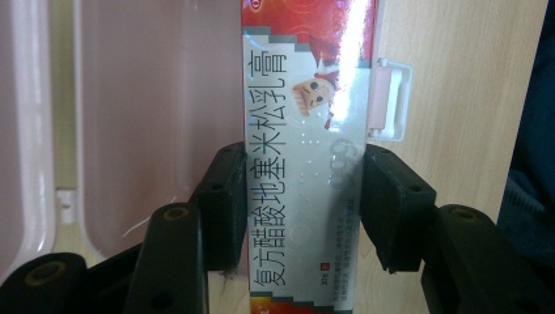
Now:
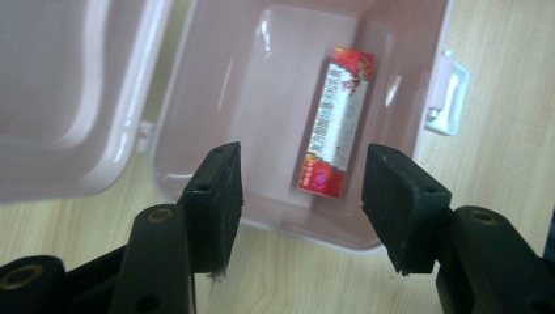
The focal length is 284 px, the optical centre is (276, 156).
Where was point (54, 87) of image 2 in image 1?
out of view
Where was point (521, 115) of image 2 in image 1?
[477, 76]
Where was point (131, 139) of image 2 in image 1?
[52, 215]
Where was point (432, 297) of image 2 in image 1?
hidden
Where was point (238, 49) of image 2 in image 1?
[164, 49]
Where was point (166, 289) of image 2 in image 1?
on the gripper
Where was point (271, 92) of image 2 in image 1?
[214, 90]
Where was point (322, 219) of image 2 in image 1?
hidden
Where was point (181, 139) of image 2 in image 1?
[116, 185]
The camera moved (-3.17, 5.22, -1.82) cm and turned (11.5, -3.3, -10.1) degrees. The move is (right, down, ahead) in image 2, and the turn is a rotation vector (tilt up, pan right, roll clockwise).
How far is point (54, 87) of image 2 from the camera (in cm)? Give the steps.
Match in image 1: out of view, so can't triangulate
Depth ≈ 13.7 cm
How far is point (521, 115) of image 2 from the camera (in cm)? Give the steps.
Match in image 1: (477, 76)
Lens distortion: small
With the camera's turn undone = (477, 76) rotated by (-11.5, 3.3, 10.1) degrees = (504, 171)
Disparity in y = 171 - 115 = 56 px
Pixels from centre = 171 - 156 = 15 px
Depth = (focal length · move down - pixels from centre · move ahead) / disparity = (284 · 5.22 - 15 · (-1.82)) / 56 = (1482.48 - (-27.3)) / 56 = 1509.78 / 56 = 27.0 cm
